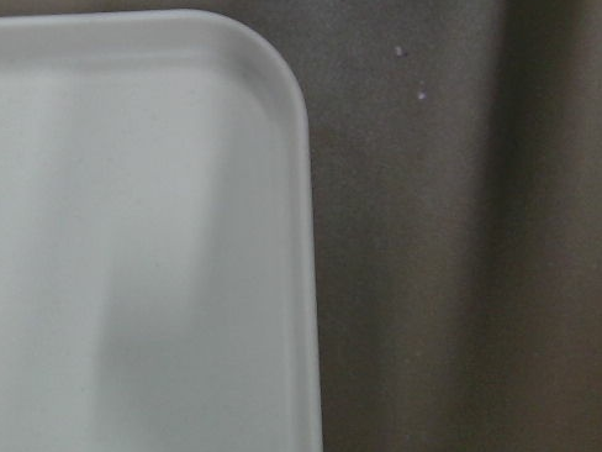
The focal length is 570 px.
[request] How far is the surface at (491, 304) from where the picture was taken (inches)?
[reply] 6.5
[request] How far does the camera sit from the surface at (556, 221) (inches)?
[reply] 6.6
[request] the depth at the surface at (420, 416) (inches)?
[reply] 6.4
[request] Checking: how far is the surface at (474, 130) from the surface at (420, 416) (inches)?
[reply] 3.3
